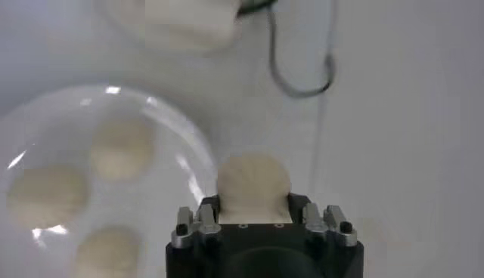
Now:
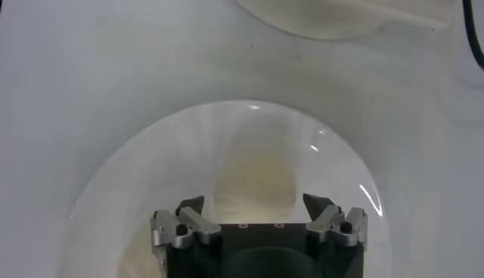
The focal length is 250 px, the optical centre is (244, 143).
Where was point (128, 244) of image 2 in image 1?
[22, 177]
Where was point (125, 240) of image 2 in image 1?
[18, 174]
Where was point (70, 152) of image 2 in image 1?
out of view
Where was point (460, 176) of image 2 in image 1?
[290, 145]
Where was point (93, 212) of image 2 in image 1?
out of view
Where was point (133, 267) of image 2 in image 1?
[25, 195]
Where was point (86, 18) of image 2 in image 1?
out of view
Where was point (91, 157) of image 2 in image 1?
out of view
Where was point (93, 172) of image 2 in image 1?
out of view
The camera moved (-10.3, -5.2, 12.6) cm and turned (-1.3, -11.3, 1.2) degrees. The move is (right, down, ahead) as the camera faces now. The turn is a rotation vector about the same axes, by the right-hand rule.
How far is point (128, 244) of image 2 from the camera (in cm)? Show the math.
In image 1: (22, 177)
Lens distortion: small
With the camera's turn undone = (22, 177) rotated by (1.3, 11.3, -1.2) degrees = (99, 171)
Shift in y = 171 - 244 = -73 px
Pixels from centre = 171 - 143 = 28 px
Depth = (focal length · move down - pixels from centre · move ahead) / shift = (250 · (-5.2) - 28 · 12.6) / (-73) = (-1300 - 352.8) / (-73) = -1652.8 / (-73) = 22.6 cm
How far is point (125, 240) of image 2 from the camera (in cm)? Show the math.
In image 1: (18, 174)
Lens distortion: small
With the camera's turn undone = (18, 174) rotated by (1.3, 11.3, -1.2) degrees = (96, 168)
Shift in y = 168 - 240 = -72 px
Pixels from centre = 168 - 143 = 25 px
Depth = (focal length · move down - pixels from centre · move ahead) / shift = (250 · (-5.2) - 25 · 12.6) / (-72) = (-1300 - 315) / (-72) = -1615 / (-72) = 22.4 cm
